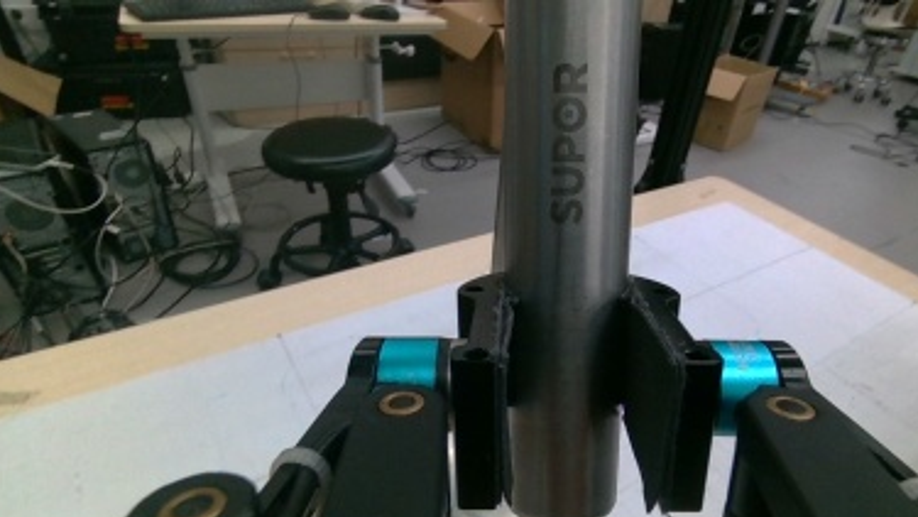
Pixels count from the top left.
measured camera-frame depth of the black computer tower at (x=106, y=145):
131.5cm
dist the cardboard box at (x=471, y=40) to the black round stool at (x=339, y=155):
112.8cm
